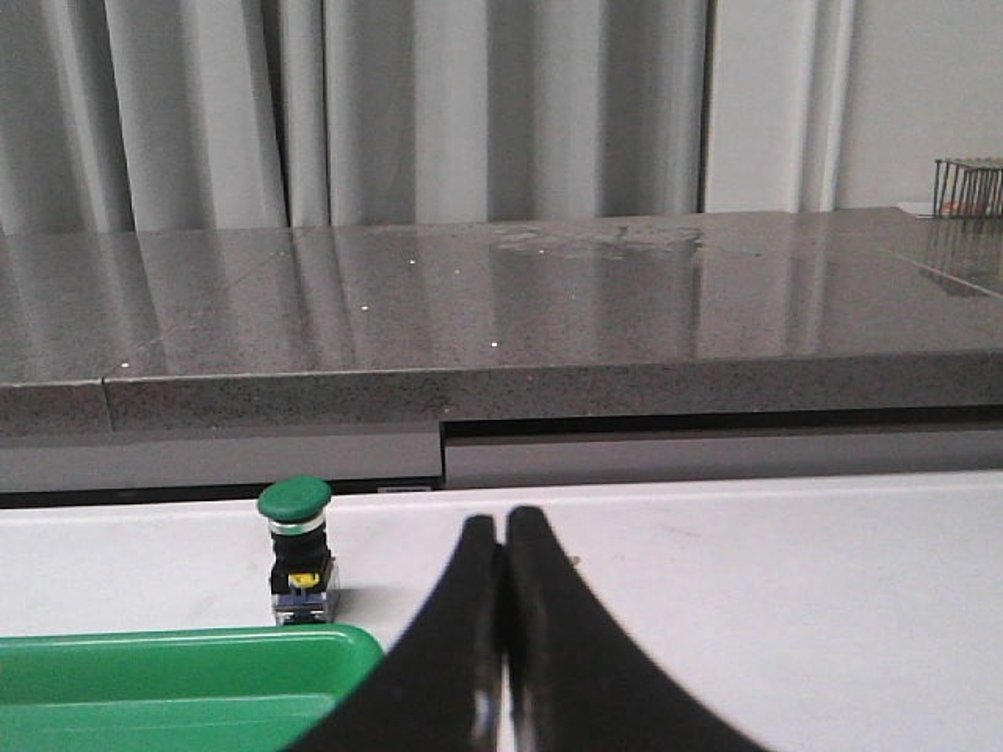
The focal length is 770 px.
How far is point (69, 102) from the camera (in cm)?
107.3
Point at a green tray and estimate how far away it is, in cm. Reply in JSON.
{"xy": [242, 690], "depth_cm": 38.0}
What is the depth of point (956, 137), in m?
1.065
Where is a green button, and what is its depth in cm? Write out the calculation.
Pixel: (293, 500)
Endpoints: (257, 507), (331, 491)
Apparent size = sqrt((331 - 257)^2 + (507 - 491)^2) = 76 px
Physical size ≈ 3.8 cm
Depth = focal length * physical size / apparent size = 770 * 3.8 / 76 = 38.5 cm
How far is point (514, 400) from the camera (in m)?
0.536
